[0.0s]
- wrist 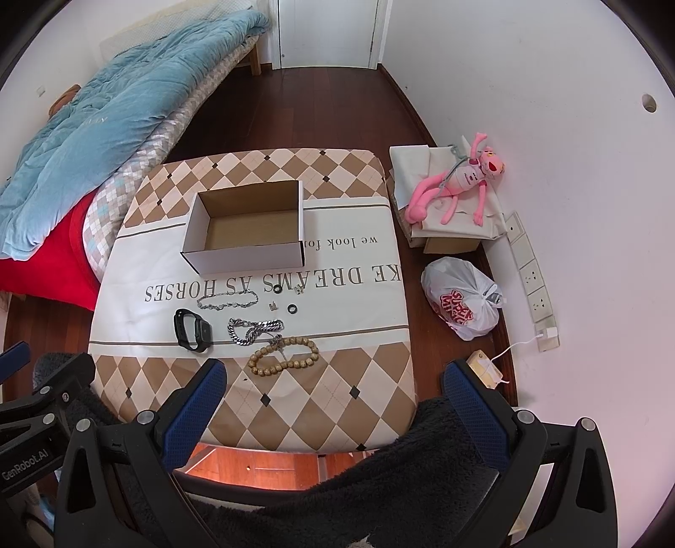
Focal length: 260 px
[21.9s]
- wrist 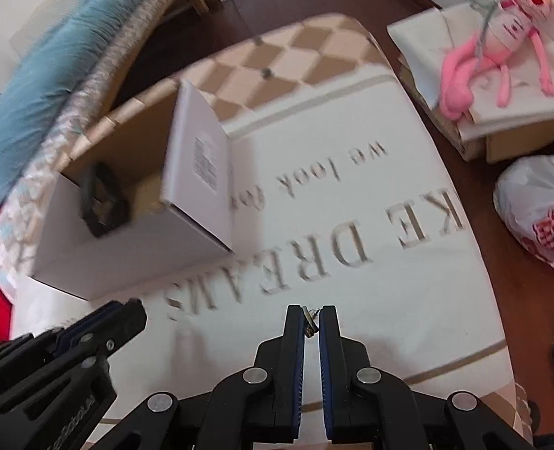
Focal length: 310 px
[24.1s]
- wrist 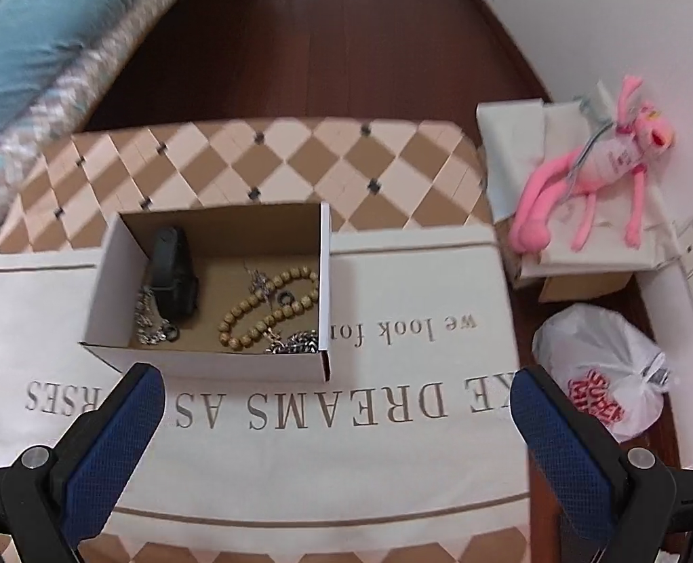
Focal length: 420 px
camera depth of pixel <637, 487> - 5.9 centimetres
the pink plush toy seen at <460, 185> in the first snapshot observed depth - 78.5 centimetres
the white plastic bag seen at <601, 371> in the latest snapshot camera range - 60.3 centimetres
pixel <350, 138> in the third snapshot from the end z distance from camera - 124.4 centimetres
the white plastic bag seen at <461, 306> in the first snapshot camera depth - 68.1 centimetres
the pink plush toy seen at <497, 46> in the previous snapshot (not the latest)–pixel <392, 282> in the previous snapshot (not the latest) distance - 65.9 centimetres
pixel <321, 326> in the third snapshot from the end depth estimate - 36.9 centimetres
